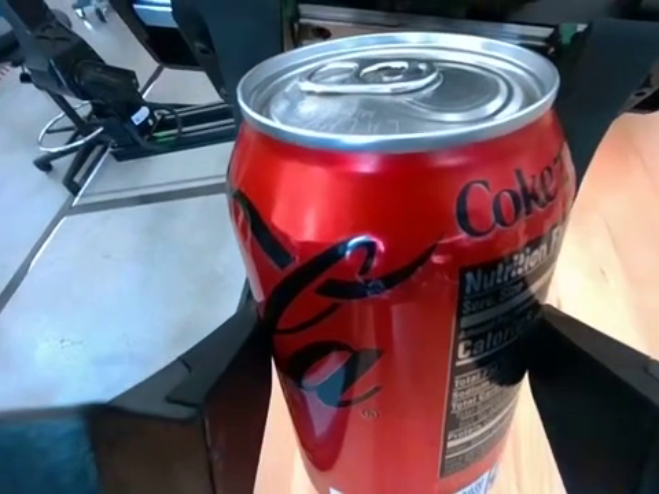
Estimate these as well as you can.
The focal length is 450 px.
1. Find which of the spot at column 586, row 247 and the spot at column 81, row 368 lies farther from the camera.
spot at column 81, row 368
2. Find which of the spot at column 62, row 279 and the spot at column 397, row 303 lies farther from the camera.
spot at column 62, row 279
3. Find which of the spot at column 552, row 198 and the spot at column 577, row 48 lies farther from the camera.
spot at column 577, row 48
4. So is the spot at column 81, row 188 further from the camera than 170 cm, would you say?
Yes
